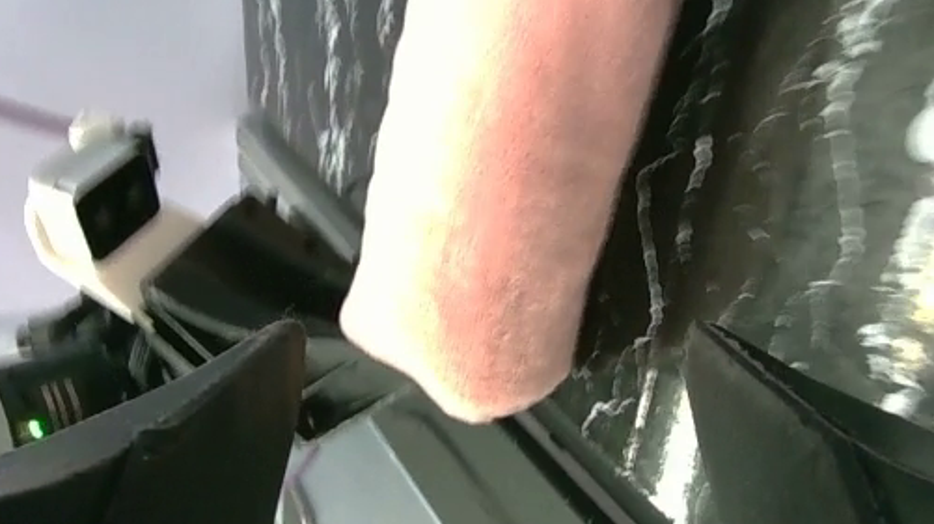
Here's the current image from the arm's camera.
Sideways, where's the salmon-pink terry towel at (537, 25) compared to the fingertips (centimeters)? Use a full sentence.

In the left-right direction, the salmon-pink terry towel is displaced from the claw by 1.2cm to the right.

